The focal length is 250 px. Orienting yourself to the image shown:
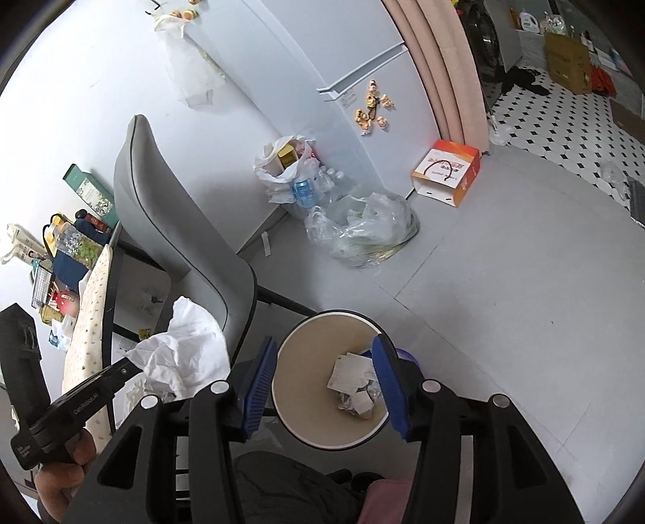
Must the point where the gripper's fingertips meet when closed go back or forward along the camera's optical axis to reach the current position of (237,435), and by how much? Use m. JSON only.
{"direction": "back", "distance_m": 0.066}

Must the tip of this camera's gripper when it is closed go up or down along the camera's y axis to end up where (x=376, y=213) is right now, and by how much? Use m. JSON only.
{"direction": "up", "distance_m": 0.230}

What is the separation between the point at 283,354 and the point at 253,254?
3.194 ft

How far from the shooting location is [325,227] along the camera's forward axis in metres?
0.84

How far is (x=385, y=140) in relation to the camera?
74.2 centimetres

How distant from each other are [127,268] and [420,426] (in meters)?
1.37

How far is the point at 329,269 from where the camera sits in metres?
1.02

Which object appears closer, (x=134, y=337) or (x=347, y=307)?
(x=347, y=307)

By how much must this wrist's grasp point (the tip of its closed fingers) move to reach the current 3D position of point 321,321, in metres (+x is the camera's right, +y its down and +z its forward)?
(-0.003, 0.044, 0.315)

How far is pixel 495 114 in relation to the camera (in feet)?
2.97

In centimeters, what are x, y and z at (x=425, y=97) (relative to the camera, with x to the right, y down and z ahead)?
(40.8, -71.4, 73.2)

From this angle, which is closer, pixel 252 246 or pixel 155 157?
pixel 155 157

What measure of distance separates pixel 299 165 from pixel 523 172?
95.4 centimetres

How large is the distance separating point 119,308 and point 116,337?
0.664 feet

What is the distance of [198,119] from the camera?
0.81 metres

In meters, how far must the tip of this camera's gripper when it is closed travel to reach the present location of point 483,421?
0.09

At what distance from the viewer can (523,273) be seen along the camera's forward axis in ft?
2.00

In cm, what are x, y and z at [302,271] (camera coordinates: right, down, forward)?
(-9.0, -2.2, 109.4)

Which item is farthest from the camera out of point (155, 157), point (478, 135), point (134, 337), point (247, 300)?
point (134, 337)

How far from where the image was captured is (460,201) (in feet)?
2.74

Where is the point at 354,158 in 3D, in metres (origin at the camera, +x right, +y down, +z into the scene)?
(0.116, -0.423, 0.810)

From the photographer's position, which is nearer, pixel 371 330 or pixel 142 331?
pixel 371 330

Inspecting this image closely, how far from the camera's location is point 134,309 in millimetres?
1072

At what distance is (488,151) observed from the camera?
0.84 metres

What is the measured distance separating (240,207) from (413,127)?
0.88 meters

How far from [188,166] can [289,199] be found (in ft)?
1.63

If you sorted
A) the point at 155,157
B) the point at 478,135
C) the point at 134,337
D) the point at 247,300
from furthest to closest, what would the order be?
the point at 134,337 > the point at 478,135 > the point at 247,300 > the point at 155,157
